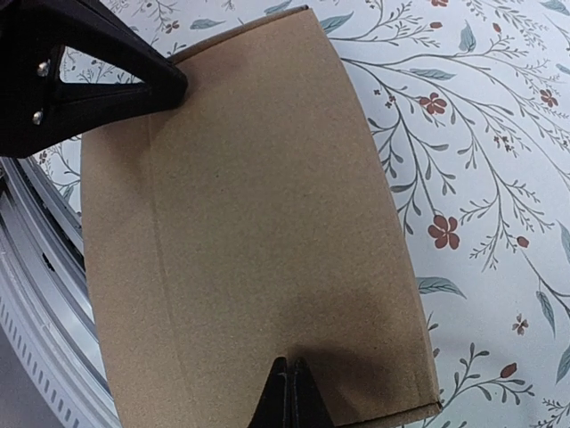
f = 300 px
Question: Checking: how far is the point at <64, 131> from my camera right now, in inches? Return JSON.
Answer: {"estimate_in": 3.9}

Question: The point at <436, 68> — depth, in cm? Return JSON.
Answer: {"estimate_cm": 15.7}

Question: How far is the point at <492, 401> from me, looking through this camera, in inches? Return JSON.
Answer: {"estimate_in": 4.6}

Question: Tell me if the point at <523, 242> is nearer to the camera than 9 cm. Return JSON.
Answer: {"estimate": false}

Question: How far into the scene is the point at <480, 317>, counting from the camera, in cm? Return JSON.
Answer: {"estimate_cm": 12.8}

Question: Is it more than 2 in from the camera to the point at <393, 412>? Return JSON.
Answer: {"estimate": true}

